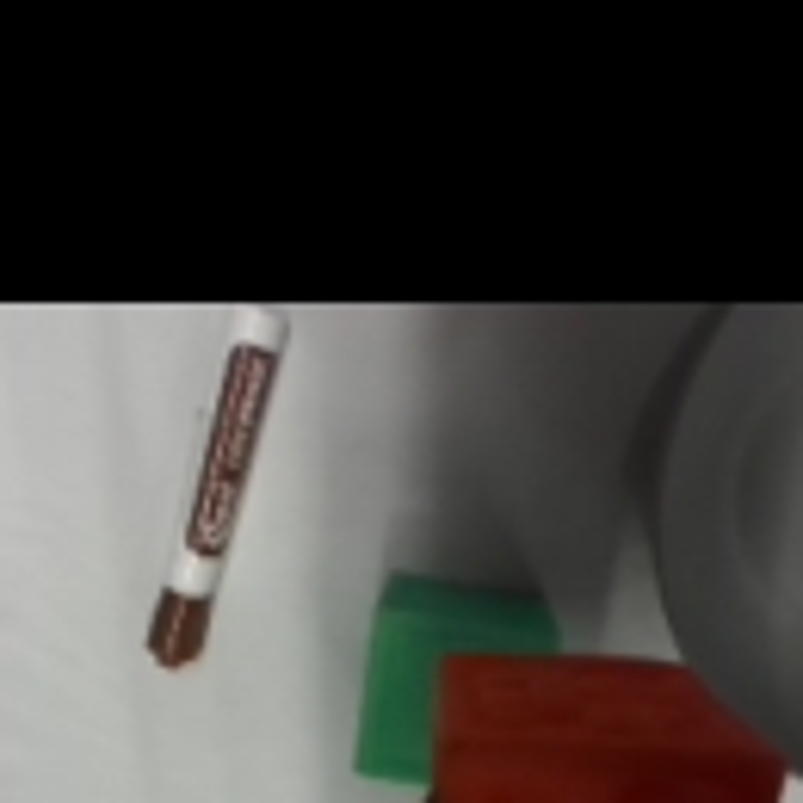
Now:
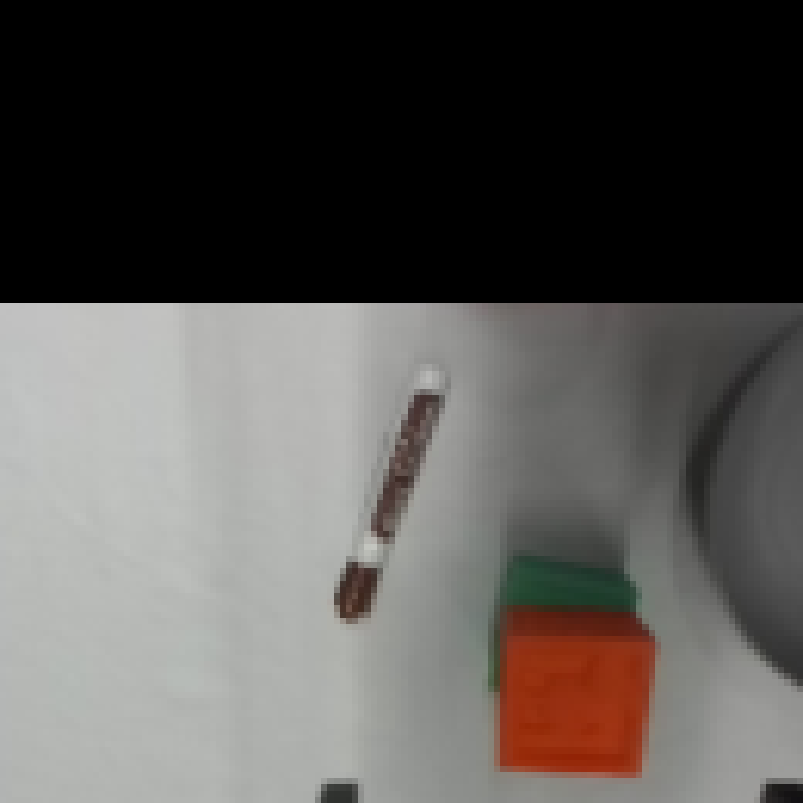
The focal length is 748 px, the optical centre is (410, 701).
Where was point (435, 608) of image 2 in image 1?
[291, 648]
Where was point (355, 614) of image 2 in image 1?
[178, 659]
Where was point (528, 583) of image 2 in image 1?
[398, 629]
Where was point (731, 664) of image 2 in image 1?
hidden
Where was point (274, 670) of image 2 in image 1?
[79, 732]
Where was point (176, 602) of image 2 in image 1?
out of view
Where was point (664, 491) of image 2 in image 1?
[597, 486]
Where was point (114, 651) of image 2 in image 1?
out of view
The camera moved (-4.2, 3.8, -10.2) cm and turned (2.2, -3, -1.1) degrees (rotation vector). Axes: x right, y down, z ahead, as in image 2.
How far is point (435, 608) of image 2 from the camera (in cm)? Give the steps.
Match in image 1: (291, 648)
Lens distortion: small
Without the rotation = (291, 648) rotated by (-2.2, 3, 1.1) degrees = (332, 675)
Disparity in x = 332 - 435 = -103 px
Pixels from centre = 332 - 410 = -78 px
Depth = (focal length * move right - pixels from centre * move ahead) / disparity = (748 * (-4.2) - (-78) * (-10.2)) / (-103) = (-3141.6 - 795.6) / (-103) = -3937.2 / (-103) = 38.2 cm
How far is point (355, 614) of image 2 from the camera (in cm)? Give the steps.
Match in image 1: (178, 659)
Lens distortion: small
Without the rotation = (178, 659) rotated by (-2.2, 3, 1.1) degrees = (221, 684)
Disparity in x = 221 - 355 = -134 px
Pixels from centre = 221 - 410 = -189 px
Depth = (focal length * move right - pixels from centre * move ahead) / disparity = (748 * (-4.2) - (-189) * (-10.2)) / (-134) = (-3141.6 - 1927.8) / (-134) = -5069.4 / (-134) = 37.8 cm
